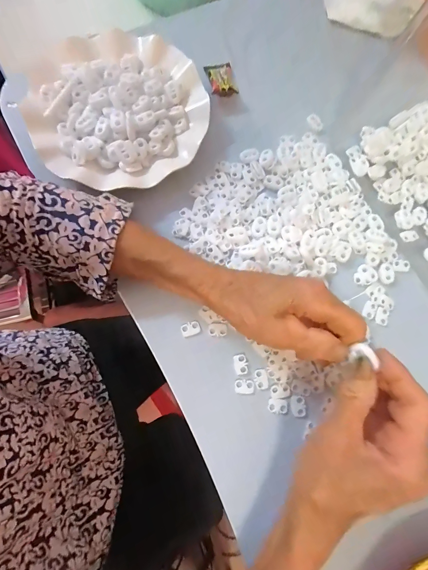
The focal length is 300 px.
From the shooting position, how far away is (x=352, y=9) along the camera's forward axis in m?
0.396

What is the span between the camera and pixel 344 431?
0.199 metres

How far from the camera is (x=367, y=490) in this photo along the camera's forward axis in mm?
185

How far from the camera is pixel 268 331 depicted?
0.735ft

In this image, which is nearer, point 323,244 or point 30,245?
point 30,245

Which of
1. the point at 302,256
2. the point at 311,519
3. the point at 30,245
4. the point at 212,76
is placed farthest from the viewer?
the point at 212,76

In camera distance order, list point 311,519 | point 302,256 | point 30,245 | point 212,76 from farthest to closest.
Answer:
1. point 212,76
2. point 302,256
3. point 30,245
4. point 311,519

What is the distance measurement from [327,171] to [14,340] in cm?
42.8

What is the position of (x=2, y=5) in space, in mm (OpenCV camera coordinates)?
(-391, -517, 562)

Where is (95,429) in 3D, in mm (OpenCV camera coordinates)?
(-140, 171, 360)

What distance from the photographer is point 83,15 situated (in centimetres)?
55.1

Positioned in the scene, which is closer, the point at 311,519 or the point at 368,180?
the point at 311,519

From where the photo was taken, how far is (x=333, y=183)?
33.7cm

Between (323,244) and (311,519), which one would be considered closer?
(311,519)

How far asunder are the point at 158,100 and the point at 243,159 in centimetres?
10.7

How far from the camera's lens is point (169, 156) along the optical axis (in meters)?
0.316

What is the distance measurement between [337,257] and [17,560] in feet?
1.221

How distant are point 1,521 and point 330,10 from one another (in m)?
0.638

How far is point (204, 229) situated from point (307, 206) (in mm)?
111

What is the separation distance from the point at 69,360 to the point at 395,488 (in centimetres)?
36.9

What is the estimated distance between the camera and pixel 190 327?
0.296 metres

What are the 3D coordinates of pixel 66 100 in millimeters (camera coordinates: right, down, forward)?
(-155, -193, 318)

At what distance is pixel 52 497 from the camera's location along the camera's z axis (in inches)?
10.75
